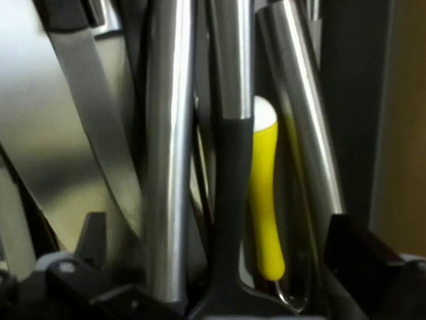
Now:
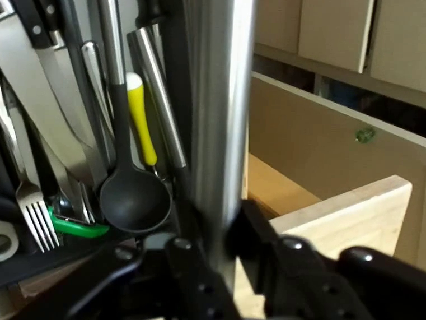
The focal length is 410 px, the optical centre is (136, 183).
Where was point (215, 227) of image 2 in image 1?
moved
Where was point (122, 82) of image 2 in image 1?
[246, 115]
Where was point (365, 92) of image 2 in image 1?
out of view
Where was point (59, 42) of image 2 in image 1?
[108, 21]
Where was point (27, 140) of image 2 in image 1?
[28, 237]
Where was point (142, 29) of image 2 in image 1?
[286, 2]
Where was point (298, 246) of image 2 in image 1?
on the gripper
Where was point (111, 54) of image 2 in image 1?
[227, 47]
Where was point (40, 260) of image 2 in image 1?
out of view
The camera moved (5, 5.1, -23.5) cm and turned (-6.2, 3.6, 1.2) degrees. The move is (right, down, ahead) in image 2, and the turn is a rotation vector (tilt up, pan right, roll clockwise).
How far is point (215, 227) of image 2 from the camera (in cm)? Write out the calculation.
Match in image 1: it moved, so can't triangulate
Estimated depth ≈ 15.4 cm
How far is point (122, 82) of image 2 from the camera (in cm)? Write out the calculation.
Match in image 1: (246, 115)
Lens distortion: small
Without the rotation = (246, 115) rotated by (6.2, -3.6, -1.2) degrees = (219, 68)
Disparity in x = 219 - 122 = 97 px
Pixels from centre = 219 - 136 = 83 px
Depth = (focal length · move right - pixels from centre · move ahead) / disparity = (410 · 5 - 83 · (-23.5)) / 97 = (2050 - (-1950.5)) / 97 = 4000.5 / 97 = 41.2 cm
